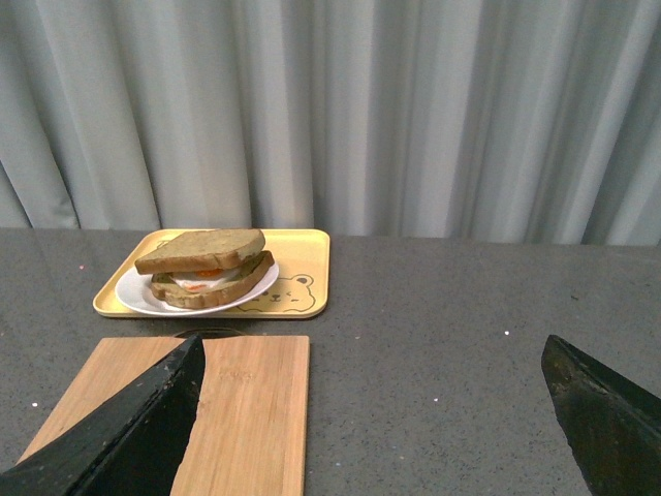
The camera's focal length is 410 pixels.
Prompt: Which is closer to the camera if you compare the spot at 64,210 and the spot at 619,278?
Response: spot at 619,278

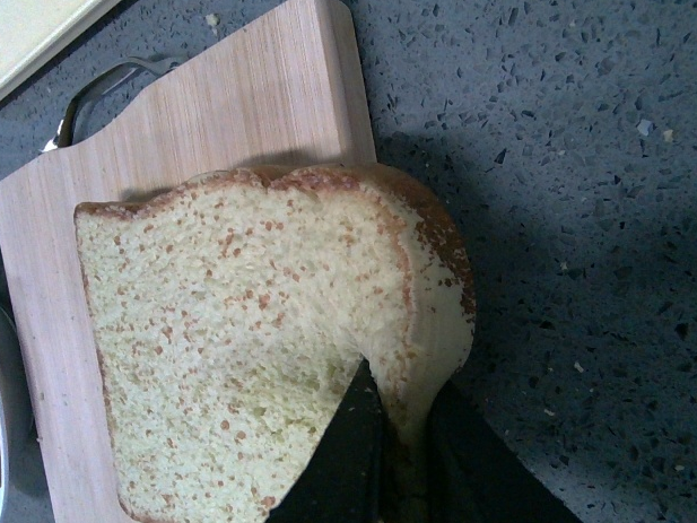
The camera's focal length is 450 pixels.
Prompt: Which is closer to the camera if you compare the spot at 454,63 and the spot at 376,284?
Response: spot at 376,284

